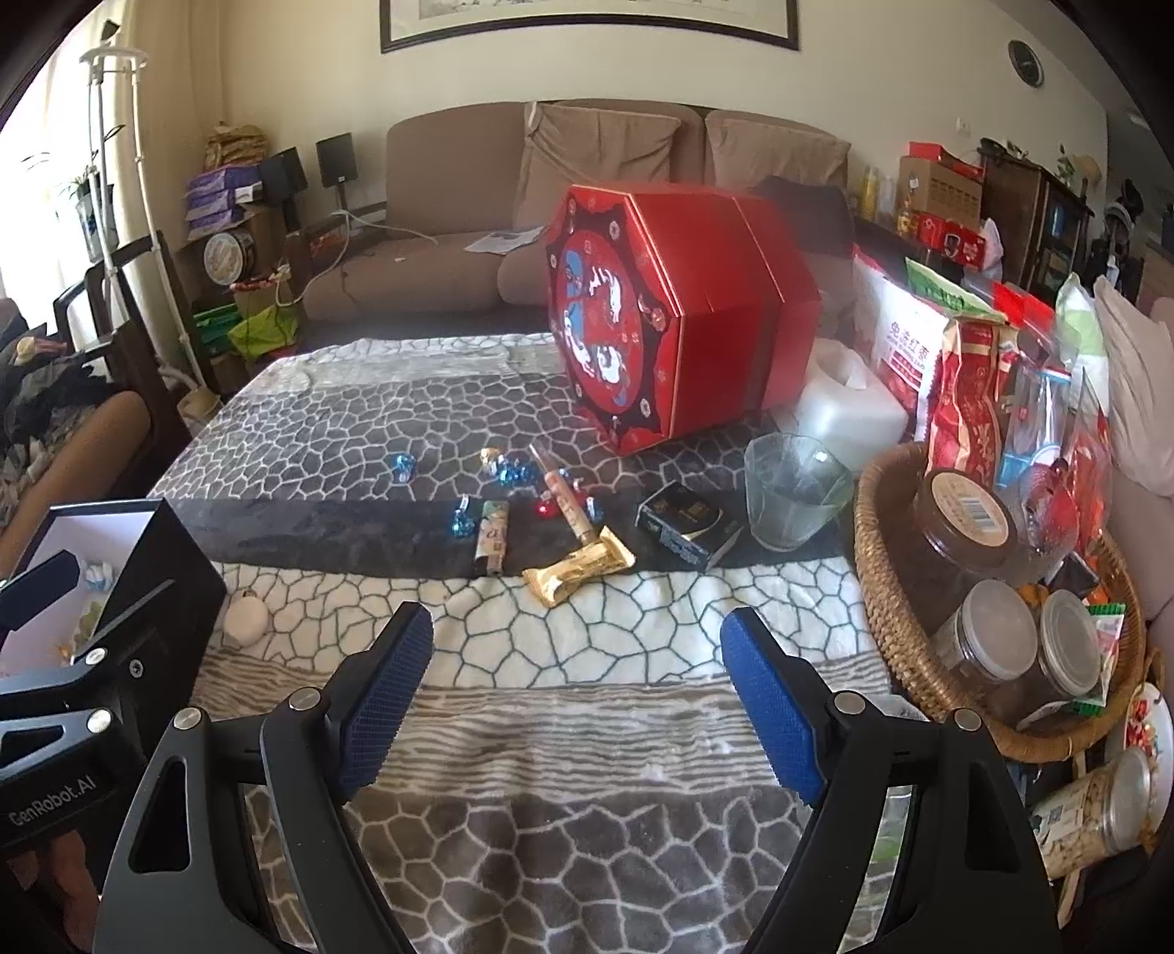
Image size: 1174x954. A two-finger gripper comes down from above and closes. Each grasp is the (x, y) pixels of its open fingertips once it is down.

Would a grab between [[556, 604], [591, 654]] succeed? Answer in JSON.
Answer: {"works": false, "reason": "misses"}

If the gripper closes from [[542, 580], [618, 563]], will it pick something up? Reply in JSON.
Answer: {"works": false, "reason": "finger_hits_object"}

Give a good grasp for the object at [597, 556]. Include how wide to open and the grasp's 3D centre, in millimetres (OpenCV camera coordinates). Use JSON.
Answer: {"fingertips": [[567, 550], [600, 592]], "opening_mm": 48, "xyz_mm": [5, 65, 347]}

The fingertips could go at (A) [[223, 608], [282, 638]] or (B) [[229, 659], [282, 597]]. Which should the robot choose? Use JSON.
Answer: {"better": "B", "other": "blocked"}

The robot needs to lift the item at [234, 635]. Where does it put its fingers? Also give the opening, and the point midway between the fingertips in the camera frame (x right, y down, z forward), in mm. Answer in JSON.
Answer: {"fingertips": [[227, 649], [273, 597]], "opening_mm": 68, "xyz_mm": [-280, 117, 300]}

